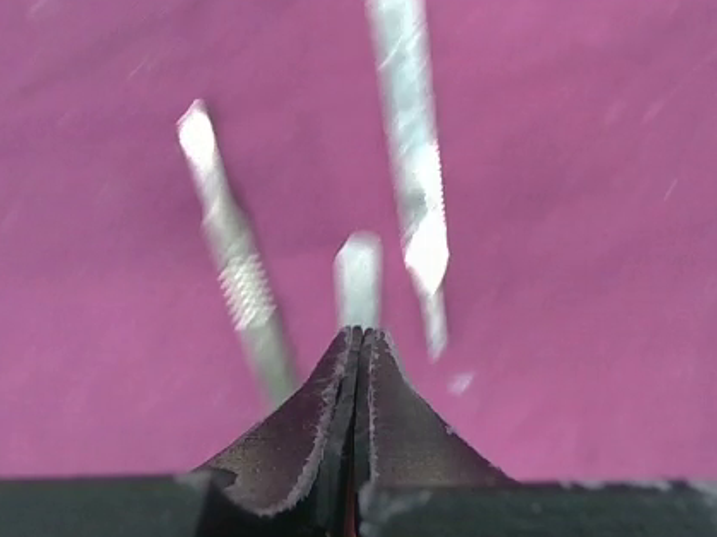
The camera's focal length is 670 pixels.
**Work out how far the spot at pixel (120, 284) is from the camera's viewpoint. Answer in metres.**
0.202 m.

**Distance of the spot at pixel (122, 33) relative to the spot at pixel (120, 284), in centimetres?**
7.4 cm or so.

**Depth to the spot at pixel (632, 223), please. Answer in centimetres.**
18.9 cm from the camera.

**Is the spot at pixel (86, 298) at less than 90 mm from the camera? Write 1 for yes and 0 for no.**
0

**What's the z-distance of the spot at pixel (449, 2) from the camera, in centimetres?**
The spot at pixel (449, 2) sits about 16.1 cm away.

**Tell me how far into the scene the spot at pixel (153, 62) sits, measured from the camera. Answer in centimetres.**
About 17.0 cm.

